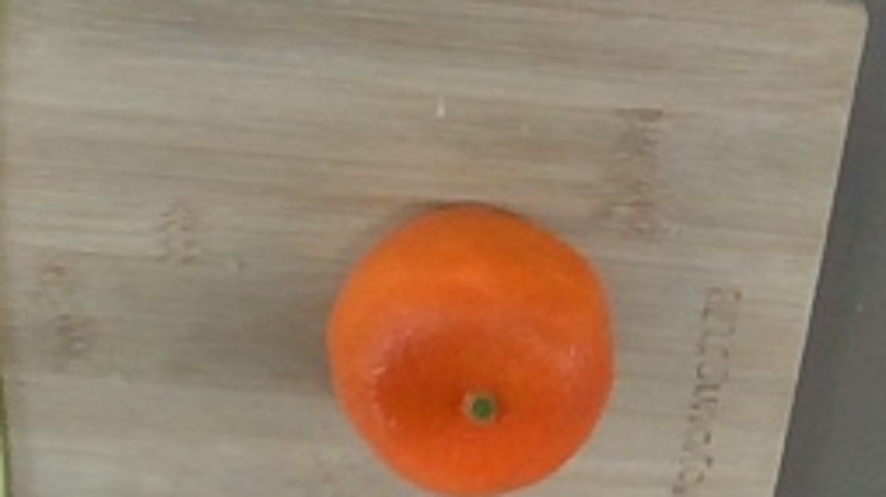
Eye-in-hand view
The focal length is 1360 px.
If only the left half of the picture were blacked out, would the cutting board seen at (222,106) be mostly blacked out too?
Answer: yes
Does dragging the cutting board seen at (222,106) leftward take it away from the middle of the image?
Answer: yes
